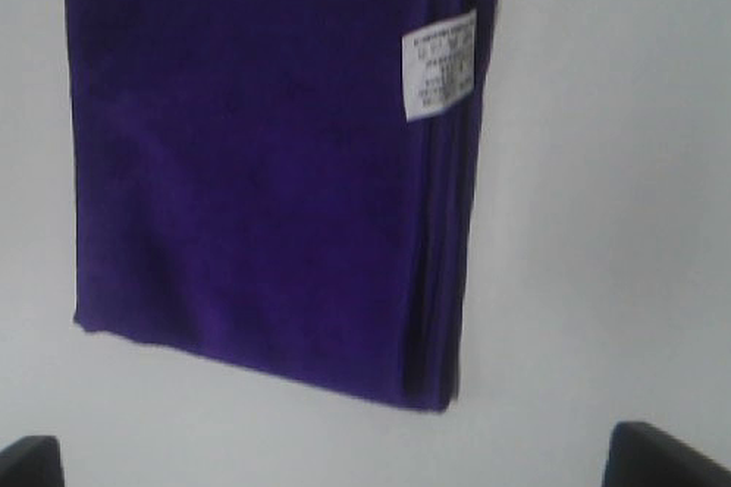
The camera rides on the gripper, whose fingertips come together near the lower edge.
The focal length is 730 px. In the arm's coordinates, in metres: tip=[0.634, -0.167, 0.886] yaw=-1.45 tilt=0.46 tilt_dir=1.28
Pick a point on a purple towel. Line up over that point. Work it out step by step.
Purple towel: pixel (273, 223)
Where the gripper would land: (488, 321)
Error right in the image ≈ -0.078 m
Error up in the image ≈ 0.029 m
Image right, in the arm's axes = (cos(yaw), sin(yaw)) = (cos(-1.45), sin(-1.45)) = (0.121, -0.993)
Image up, in the arm's axes = (-sin(yaw), cos(yaw)) = (0.993, 0.121)
Move = error right × image right + error up × image up = -0.078 × (0.121, -0.993) + 0.029 × (0.993, 0.121) = (0.019, 0.081) m
Goal = tip + move = (0.634, -0.167) + (0.019, 0.081) = (0.653, -0.086) m
Length of the move = √(0.019² + 0.081²) = 0.083 m
Already lined up (within 0.02 m)? 0.083 ≥ 0.02, so no
